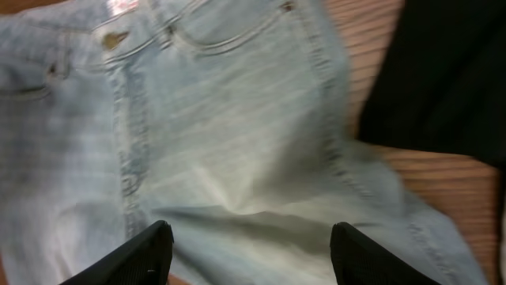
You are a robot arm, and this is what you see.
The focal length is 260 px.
[request] Which way, right or left, is the correct direction to pan the camera to centre the waistband located at 64,34?
[reply] left
[request] To centre the waistband located at 64,34 by trimming the frame, which side should I trim, left or right?
[reply] right
[request] Would a line sliding down from the top of the photo reach the waistband located at 64,34 before the denim located at 172,123?
[reply] yes
[request] Suppose you stand behind the camera facing the same way. Which shoulder, right or left, is the black garment located at 435,110 farther from?
[reply] left
